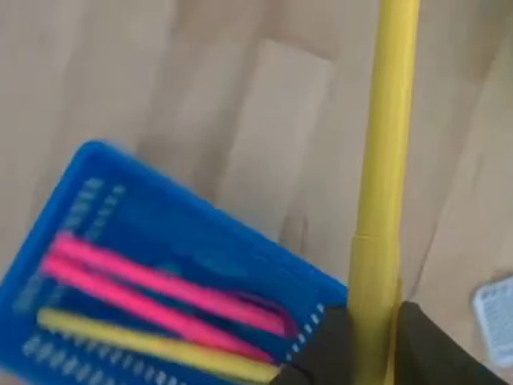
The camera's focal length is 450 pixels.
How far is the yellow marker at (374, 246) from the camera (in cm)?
10.3
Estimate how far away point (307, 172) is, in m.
0.265
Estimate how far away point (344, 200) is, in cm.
26.9
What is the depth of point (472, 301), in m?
0.286
